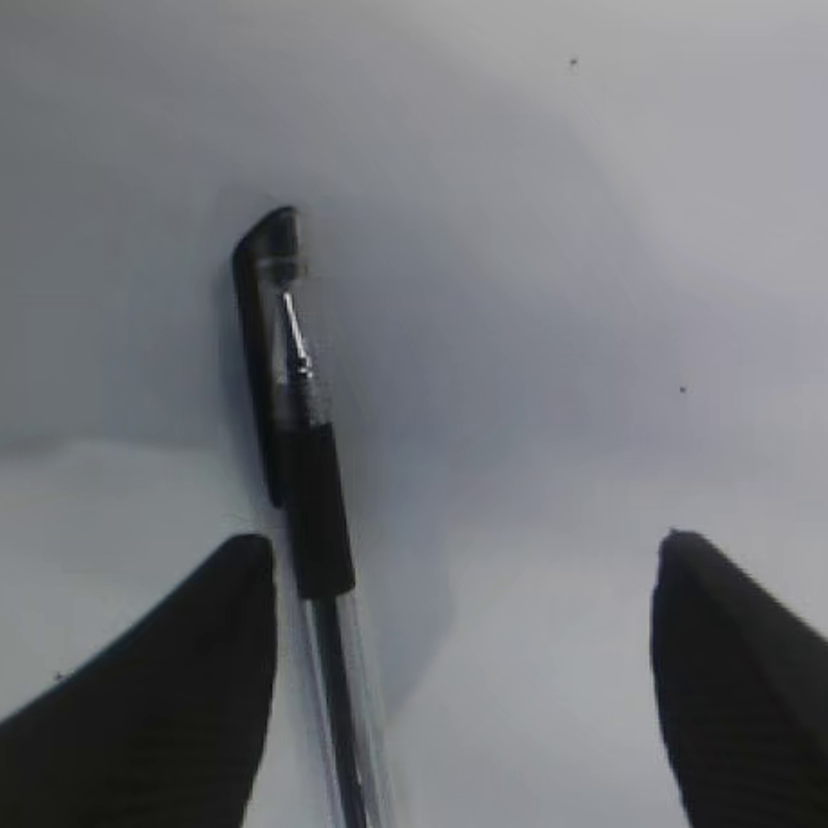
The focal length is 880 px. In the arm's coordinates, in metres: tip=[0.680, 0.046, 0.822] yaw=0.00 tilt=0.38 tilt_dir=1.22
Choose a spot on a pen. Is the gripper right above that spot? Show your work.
Pen: pixel (307, 486)
Spot straight below the gripper: (430, 534)
Gap right in the picture: about -0.023 m
Gap up in the picture: about 0.010 m
Picture right, in the arm's axes = (cos(yaw), sin(yaw)) = (cos(0.00), sin(0.00)) = (1.000, 0.000)
Picture up, in the arm's axes = (-sin(yaw), cos(yaw)) = (0.000, 1.000)
Move = gap right * picture right + gap up * picture up = -0.023 * (1.000, 0.000) + 0.010 * (0.000, 1.000) = (-0.023, 0.010) m
Goal = tip + move = (0.680, 0.046) + (-0.023, 0.010) = (0.657, 0.056) m
Length of the move = sqrt((-0.023)^2 + 0.010^2) = 0.025 m
Lined up (within 0.02 m)? 0.025 >= 0.02, so no
